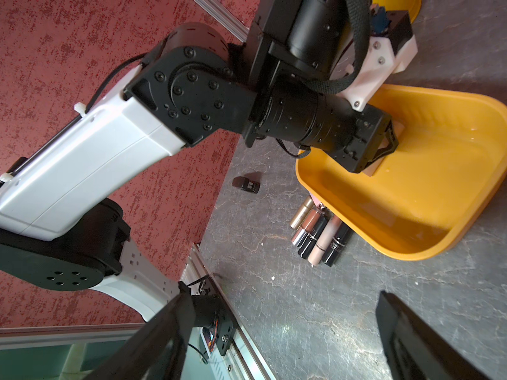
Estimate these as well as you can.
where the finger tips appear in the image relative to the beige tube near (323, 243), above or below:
Below.
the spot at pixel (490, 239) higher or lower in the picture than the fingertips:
Higher.
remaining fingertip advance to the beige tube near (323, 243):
20.3 centimetres.
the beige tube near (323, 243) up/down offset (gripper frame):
13.9 centimetres down.
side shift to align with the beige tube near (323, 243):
6.3 centimetres right.
